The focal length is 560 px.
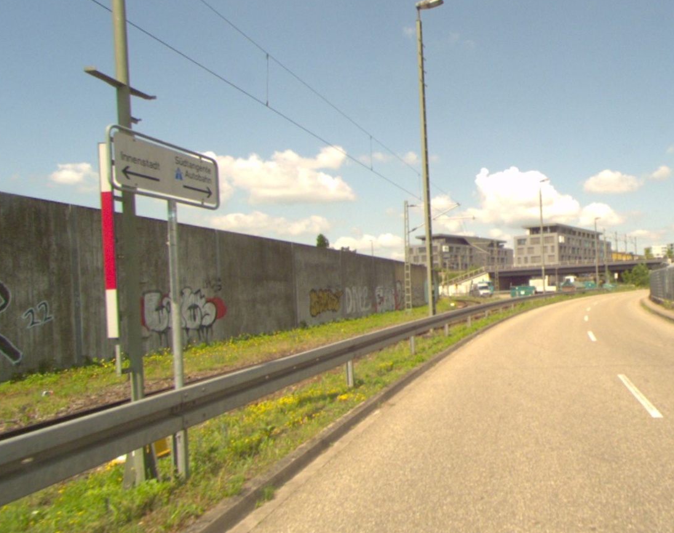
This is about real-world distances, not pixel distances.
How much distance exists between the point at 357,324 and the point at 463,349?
15639mm

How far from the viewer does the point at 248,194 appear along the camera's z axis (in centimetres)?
598

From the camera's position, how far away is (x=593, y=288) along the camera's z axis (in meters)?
63.9

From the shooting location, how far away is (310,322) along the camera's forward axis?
28.4m

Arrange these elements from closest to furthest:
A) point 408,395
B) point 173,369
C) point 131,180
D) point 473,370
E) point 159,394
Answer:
1. point 131,180
2. point 408,395
3. point 473,370
4. point 159,394
5. point 173,369

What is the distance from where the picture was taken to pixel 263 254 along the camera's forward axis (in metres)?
24.8

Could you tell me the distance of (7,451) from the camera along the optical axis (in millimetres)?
8414

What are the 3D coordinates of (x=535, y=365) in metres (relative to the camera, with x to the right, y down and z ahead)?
(4.03, 2.01, 10.78)

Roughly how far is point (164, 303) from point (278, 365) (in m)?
5.88

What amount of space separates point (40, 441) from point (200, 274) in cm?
1208

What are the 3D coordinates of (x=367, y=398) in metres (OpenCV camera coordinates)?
(0.49, 1.84, 8.03)

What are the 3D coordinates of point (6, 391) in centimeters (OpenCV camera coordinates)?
(-607, 251, 1361)

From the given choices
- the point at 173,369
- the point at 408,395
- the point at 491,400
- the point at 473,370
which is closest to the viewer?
the point at 491,400

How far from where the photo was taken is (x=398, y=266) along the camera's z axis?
4451 centimetres

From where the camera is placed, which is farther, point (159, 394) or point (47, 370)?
point (47, 370)

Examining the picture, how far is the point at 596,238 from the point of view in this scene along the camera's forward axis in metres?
67.9

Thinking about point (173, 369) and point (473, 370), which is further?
point (173, 369)

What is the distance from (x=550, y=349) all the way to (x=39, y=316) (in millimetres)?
11797

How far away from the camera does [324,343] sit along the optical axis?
68.6 ft

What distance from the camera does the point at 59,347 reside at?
617 inches

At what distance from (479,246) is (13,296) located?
189 ft

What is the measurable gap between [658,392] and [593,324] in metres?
14.6

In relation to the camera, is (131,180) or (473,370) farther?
(473,370)
